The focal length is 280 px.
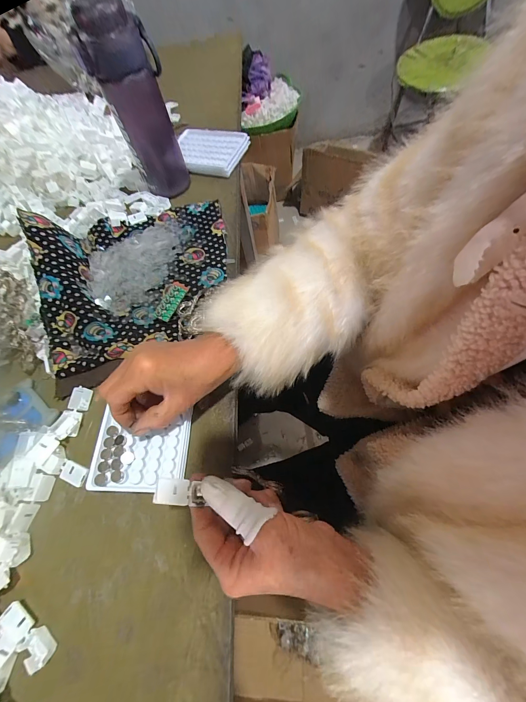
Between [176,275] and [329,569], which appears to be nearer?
[329,569]

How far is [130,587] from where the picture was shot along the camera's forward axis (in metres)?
0.24

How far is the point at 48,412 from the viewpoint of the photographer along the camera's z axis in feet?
1.07

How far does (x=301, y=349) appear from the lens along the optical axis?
288 millimetres

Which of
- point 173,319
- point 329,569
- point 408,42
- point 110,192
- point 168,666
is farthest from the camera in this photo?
point 408,42

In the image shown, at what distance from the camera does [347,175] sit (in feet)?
3.99

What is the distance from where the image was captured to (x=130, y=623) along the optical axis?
23.1cm

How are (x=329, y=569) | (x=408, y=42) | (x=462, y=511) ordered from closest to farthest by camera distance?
(x=462, y=511) → (x=329, y=569) → (x=408, y=42)

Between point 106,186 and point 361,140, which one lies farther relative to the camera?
point 361,140

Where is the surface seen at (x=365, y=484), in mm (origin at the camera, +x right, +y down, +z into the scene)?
(133, 174, 359)

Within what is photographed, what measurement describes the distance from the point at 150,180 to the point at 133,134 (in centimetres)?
6.1

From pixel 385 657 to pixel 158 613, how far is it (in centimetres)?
18.2

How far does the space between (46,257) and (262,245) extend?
0.82m

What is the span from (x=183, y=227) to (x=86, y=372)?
0.836 ft

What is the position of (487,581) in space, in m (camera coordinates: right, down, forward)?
(0.121, 0.125, 0.147)

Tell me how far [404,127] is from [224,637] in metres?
1.95

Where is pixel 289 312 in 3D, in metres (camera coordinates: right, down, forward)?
(0.025, -0.036, 0.274)

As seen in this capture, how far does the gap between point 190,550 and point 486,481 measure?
0.24m

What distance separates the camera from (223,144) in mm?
512

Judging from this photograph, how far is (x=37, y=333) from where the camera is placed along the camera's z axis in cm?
38.9

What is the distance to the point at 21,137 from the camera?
49.4 cm

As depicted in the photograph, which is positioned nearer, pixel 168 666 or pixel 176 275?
pixel 168 666

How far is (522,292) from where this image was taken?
15.1cm
